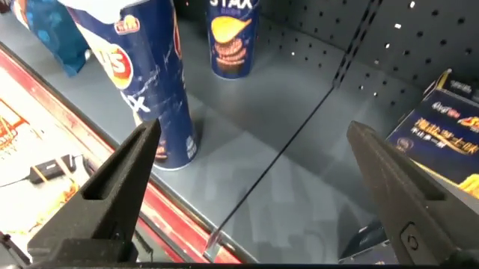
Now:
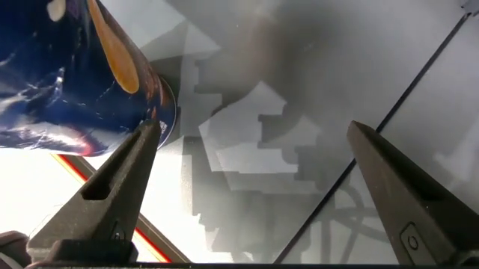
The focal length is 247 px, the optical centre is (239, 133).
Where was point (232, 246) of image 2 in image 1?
[216, 201]
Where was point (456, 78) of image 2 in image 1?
[342, 115]
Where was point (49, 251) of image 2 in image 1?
on the gripper
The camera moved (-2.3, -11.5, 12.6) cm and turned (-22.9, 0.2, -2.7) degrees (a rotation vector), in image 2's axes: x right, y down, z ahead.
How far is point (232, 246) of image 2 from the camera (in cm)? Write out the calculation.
Match in image 1: (216, 201)
Lens distortion: small
Corrected for the turn = (216, 201) rotated by (22.9, -0.2, 2.7) degrees = (215, 99)
Shift in y = 99 − 246 = -147 px
Pixels from centre = 99 − 133 = -34 px
Depth = (focal length × move down − pixels from centre × move ahead) / shift = (247 × (-11.5) − (-34) × 12.6) / (-147) = (-2840.5 − (-428.4)) / (-147) = -2412.1 / (-147) = 16.4 cm
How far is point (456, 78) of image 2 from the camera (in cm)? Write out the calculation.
Match in image 1: (342, 115)
Lens distortion: small
Corrected for the turn = (342, 115) rotated by (22.9, -0.2, 2.7) degrees = (356, 13)
Shift in x = 356 − 456 = -100 px
Pixels from centre = 356 − 239 = 117 px
Depth = (focal length × move right − pixels from centre × move ahead) / shift = (247 × (-2.3) − 117 × 12.6) / (-100) = (-568.1 − 1474.2) / (-100) = -2042.3 / (-100) = 20.4 cm
